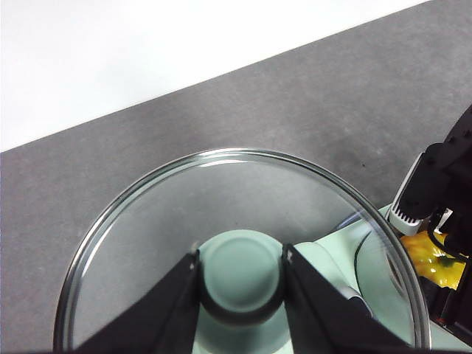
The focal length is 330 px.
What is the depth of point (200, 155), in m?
0.181
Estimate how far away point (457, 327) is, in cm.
27.3
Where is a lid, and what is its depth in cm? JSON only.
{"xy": [273, 197], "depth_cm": 44.0}
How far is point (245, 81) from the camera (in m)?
0.630
